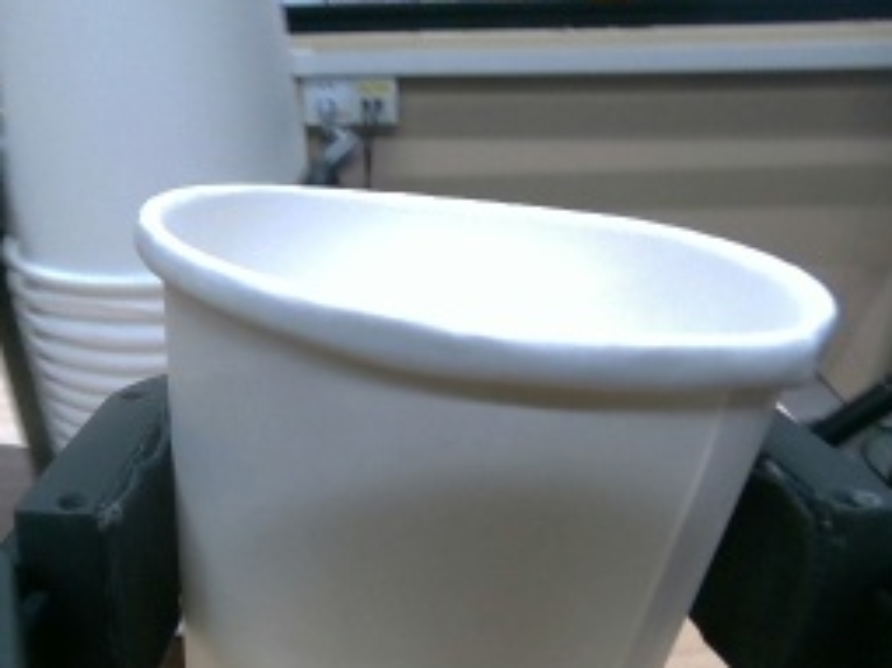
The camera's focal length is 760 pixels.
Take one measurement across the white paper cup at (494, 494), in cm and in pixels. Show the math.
True size ≈ 5.0 cm
Edges: (180, 494), (736, 494)
Size in the image = 736 - 180 = 556 px
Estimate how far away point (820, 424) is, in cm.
123.1
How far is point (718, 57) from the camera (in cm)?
128.6
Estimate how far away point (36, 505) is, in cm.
6.9
